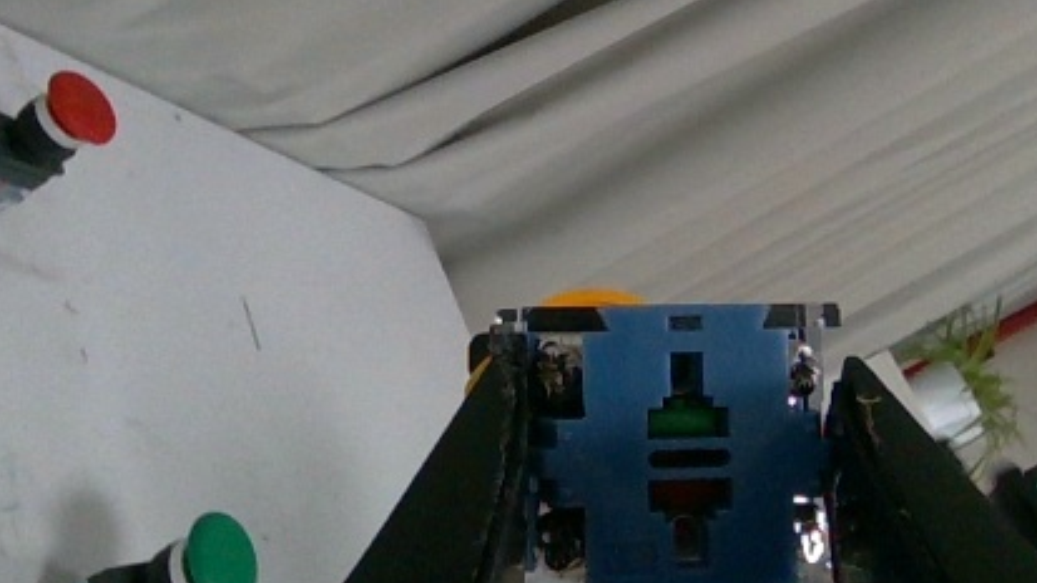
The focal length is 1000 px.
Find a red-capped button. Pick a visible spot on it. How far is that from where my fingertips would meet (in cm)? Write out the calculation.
Where the fingertips would meet: at (661, 355), depth ≈ 10.2 cm
Red-capped button: at (79, 104), depth ≈ 45.2 cm
Forward = object depth - fingertip depth = 45.2 - 10.2 = 35.0 cm
Right of the fingertips ≈ -23.3 cm
Down from the fingertips ≈ -4.0 cm
Straight-line distance = √(forward² + right² + down²) = √(35.0² + (-23.3)² + (-4.0)²) = 42.2 cm
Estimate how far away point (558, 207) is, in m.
1.082
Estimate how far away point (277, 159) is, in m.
0.797
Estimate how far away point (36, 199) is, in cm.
50.8
